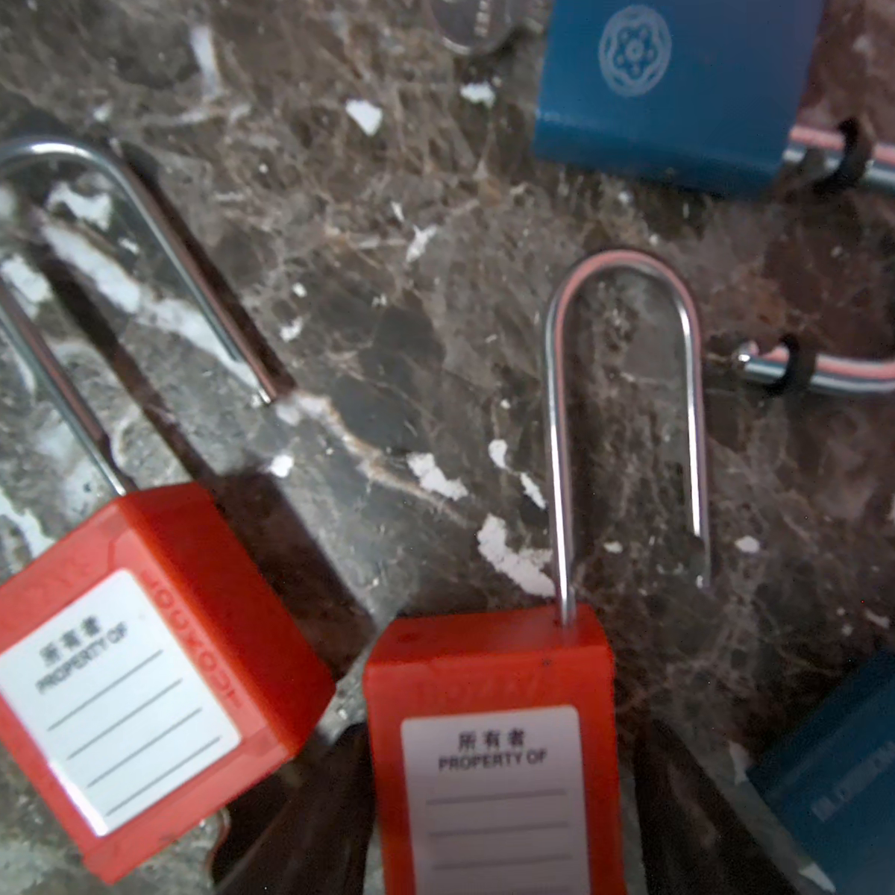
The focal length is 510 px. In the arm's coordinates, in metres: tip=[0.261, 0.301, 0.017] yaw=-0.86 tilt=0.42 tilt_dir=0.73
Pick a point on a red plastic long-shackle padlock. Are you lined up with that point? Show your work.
Red plastic long-shackle padlock: pixel (491, 665)
Where the gripper would land: (495, 748)
Error right in the image ~ 0.000 m
Error up in the image ~ 0.023 m
Image right, in the arm's axes = (cos(yaw), sin(yaw)) = (cos(-0.86), sin(-0.86)) = (0.652, -0.758)
Image up, in the arm's axes = (-sin(yaw), cos(yaw)) = (0.758, 0.652)
Move = error right * image right + error up * image up = 0.000 * (0.652, -0.758) + 0.023 * (0.758, 0.652) = (0.017, 0.015) m
Goal = tip + move = (0.261, 0.301) + (0.017, 0.015) = (0.278, 0.316) m
Distance to move = sqrt(0.017**2 + 0.015**2) = 0.023 m
Lined up (within 0.02 m)? 0.023 >= 0.02, so no
